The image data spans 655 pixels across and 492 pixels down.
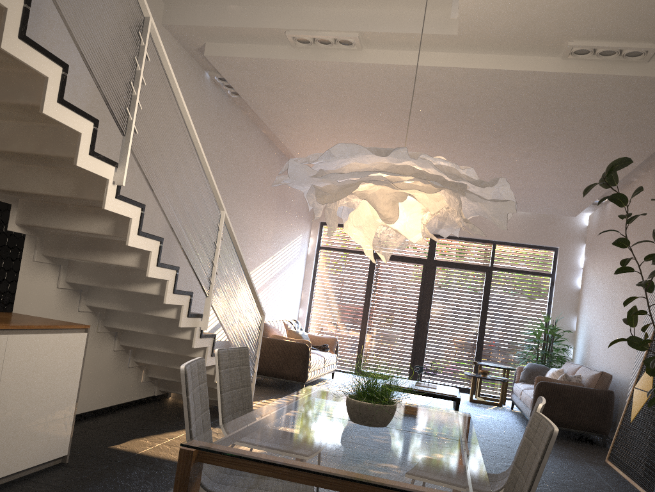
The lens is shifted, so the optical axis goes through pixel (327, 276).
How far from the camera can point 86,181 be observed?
330 cm

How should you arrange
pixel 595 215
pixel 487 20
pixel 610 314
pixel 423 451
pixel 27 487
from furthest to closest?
pixel 595 215
pixel 610 314
pixel 487 20
pixel 27 487
pixel 423 451

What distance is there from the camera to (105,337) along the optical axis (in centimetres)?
493

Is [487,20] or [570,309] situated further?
[570,309]

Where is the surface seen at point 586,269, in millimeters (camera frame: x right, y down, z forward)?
(4570, -138, 10005)

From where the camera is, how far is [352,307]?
36.9 ft

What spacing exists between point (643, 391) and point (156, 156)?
5216 millimetres

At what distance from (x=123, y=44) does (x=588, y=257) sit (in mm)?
8946

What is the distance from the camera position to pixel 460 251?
35.8 ft

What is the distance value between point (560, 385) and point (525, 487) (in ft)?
18.2

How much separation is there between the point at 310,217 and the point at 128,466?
25.9 ft

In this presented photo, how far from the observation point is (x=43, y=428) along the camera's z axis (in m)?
3.36

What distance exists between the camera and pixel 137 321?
477cm

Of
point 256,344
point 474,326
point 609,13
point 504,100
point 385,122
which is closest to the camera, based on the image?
point 609,13

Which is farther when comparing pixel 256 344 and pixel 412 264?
pixel 412 264

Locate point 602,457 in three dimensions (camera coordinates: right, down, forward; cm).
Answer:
(308, 201, 634)

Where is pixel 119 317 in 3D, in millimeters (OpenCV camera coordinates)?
(-1767, 341, 4807)

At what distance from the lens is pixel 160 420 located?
5.10m

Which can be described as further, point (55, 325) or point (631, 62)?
point (631, 62)

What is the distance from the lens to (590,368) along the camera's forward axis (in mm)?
7744

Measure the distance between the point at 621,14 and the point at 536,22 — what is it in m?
0.57

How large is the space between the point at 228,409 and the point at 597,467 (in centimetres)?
439

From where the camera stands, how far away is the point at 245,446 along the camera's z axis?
1920 millimetres
